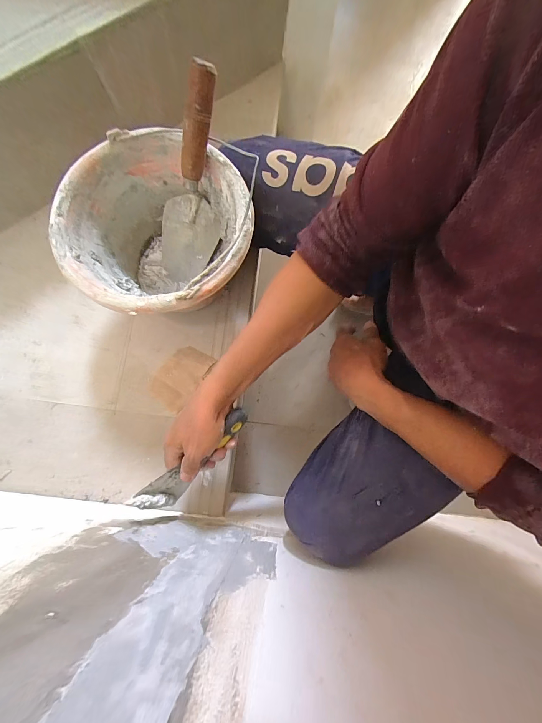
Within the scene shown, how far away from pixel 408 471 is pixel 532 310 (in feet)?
0.74

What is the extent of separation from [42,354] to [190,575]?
418mm

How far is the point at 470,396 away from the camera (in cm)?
26.9

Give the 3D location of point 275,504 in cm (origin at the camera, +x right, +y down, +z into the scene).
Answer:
(0.8, 27.7, 57.0)

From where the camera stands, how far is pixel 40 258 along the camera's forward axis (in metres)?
0.49

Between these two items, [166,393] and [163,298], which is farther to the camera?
[166,393]

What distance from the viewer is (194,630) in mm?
232

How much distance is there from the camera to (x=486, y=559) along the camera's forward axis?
1.400 ft

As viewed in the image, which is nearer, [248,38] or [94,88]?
[94,88]

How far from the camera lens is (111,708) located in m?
0.17

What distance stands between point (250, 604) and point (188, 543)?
12.9 centimetres

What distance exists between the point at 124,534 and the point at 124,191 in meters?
0.47

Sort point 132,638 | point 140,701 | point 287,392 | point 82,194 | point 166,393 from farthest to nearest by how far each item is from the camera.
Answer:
point 287,392, point 166,393, point 82,194, point 132,638, point 140,701

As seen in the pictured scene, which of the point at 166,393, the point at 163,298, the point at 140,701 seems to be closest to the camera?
the point at 140,701

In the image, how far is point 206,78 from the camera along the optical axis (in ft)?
0.99

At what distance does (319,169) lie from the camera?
38.5cm

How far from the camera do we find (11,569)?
0.905 feet

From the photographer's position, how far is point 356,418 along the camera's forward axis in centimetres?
40.5

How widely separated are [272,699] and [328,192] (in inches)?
19.07

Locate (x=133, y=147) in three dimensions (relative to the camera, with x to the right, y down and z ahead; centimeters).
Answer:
(-18.0, -28.0, 38.4)

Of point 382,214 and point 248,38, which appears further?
point 248,38

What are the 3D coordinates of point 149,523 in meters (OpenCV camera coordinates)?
(-0.171, 0.228, 0.414)

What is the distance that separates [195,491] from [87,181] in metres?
0.47
